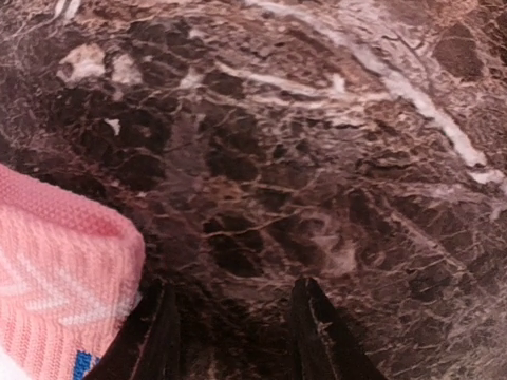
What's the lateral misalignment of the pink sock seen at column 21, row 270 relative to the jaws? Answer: Left 42 millimeters.
